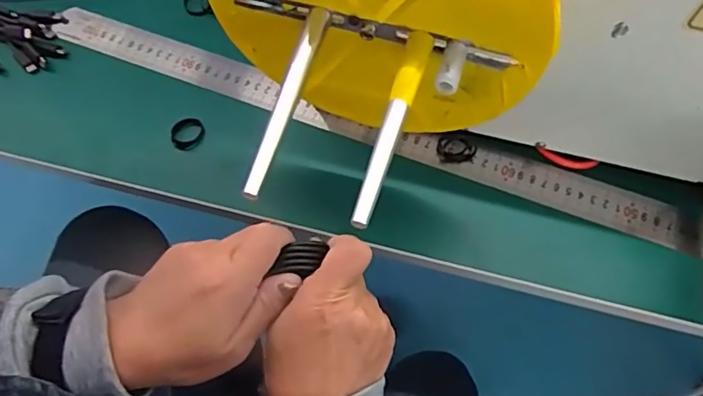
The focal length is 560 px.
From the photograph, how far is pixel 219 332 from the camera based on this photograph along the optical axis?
0.293 m

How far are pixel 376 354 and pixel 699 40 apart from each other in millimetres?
258

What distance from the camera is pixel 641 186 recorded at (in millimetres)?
450

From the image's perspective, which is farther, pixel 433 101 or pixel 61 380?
pixel 433 101

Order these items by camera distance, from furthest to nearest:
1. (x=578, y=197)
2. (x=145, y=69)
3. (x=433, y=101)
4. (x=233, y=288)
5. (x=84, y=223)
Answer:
(x=84, y=223) → (x=145, y=69) → (x=578, y=197) → (x=433, y=101) → (x=233, y=288)

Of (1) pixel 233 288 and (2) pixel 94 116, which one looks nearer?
(1) pixel 233 288

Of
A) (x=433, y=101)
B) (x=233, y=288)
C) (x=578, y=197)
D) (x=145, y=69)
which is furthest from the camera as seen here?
(x=145, y=69)

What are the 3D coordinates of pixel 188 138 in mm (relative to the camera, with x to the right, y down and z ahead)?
(-138, -50, 473)

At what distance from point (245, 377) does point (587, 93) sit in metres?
0.655

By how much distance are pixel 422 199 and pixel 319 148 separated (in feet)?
0.314

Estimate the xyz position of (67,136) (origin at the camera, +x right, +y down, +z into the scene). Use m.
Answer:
(-0.243, -0.053, 0.478)

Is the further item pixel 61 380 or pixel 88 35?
pixel 88 35

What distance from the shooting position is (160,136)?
46.9cm

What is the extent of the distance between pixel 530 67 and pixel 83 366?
0.290 metres

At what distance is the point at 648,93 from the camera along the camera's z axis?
37.2 cm

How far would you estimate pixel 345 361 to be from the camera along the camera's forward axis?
0.983ft

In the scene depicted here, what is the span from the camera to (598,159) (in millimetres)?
451

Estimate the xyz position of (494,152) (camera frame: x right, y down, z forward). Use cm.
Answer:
(12.1, -3.9, 47.3)

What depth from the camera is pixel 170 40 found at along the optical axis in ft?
1.709

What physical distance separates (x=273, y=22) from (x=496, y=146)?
0.720 feet

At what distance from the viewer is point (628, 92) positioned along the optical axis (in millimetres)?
376

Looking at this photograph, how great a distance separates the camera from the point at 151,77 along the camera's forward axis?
50.9cm

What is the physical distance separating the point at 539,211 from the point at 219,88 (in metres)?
0.298
